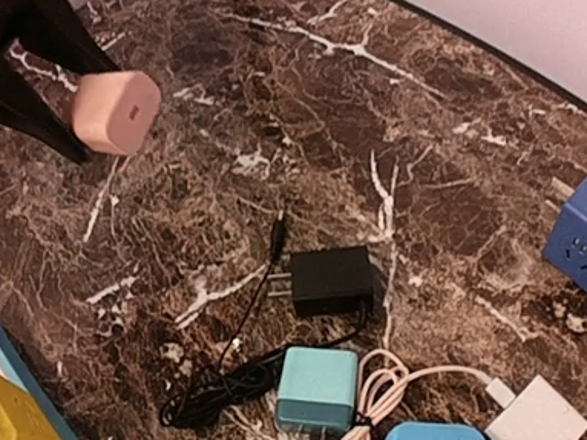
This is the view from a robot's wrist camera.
**Tell me how far into the scene point (500,78) sits, measured from the camera.**
Somewhere near 427mm.

**Which object has the greater depth, point (471,206) or point (26,201)?**
Point (26,201) is the more distant one.

**Checking: how far is point (344,175) from my camera right now?**
Around 386mm.

**How distant is point (494,151) from point (26,201)?**
It comes to 388mm.

**Give me the depth of point (567,34).**
Estimated at 400mm.

**Depth to point (494,151), please.**
Looks like 382mm.

**Camera-to-point (569,34) range?**
Roughly 399mm.

**How far from point (569,34) is point (344,175)?**
The distance is about 243mm.

